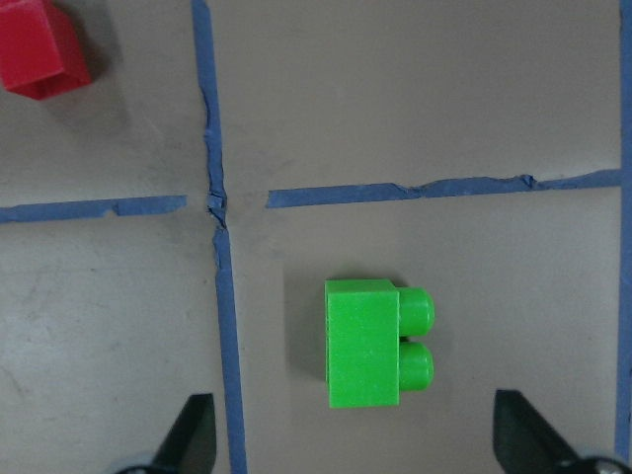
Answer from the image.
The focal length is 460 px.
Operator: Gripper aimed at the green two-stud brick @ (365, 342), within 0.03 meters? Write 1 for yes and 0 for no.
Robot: 1
